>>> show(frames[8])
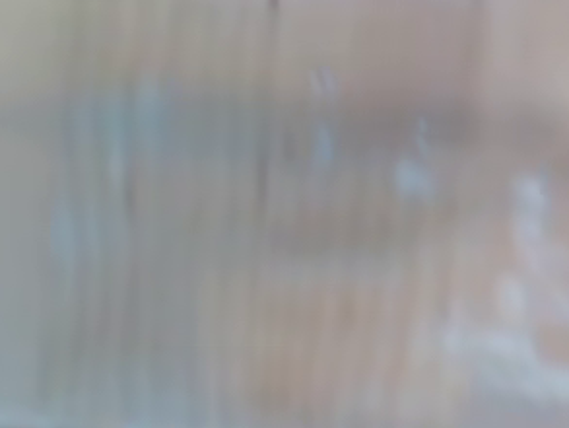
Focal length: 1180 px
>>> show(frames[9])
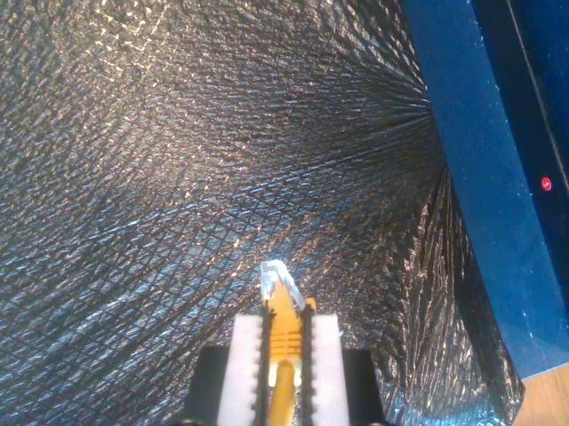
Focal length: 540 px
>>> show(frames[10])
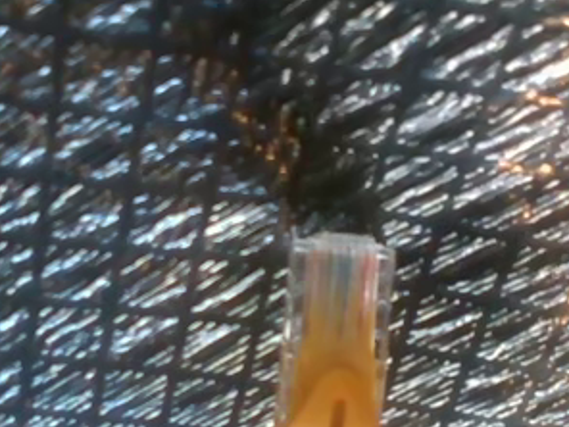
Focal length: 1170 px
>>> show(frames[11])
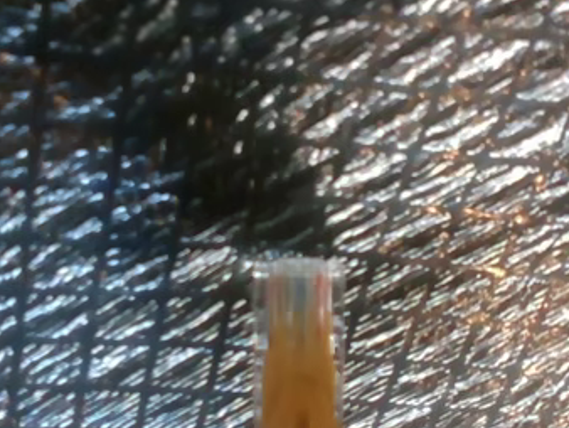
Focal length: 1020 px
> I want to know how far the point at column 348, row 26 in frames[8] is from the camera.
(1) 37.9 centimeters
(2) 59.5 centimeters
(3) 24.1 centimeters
(3)
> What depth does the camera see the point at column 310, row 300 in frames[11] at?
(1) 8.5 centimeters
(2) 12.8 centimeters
(2)
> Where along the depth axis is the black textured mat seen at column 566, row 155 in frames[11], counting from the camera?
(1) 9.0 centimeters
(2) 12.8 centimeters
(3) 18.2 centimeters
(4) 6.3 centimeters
(2)
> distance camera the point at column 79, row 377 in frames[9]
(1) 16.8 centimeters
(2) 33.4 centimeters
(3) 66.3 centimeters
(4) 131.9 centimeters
(2)
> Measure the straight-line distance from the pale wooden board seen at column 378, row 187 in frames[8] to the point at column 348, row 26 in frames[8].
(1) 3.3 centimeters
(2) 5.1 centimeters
(1)
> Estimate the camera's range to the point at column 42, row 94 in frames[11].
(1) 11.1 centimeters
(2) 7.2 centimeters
(1)
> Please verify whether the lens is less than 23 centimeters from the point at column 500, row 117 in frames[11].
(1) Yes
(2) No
(1)
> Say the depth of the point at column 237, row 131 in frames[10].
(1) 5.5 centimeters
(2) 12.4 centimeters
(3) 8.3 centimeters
(2)
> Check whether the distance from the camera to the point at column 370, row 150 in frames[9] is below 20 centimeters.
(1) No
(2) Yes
(1)
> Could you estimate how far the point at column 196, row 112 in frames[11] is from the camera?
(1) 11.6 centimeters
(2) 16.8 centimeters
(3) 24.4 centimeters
(1)
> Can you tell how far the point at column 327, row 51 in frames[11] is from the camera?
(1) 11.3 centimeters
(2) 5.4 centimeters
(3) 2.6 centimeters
(1)
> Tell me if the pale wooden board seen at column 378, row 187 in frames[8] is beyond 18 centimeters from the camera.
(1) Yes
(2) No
(1)
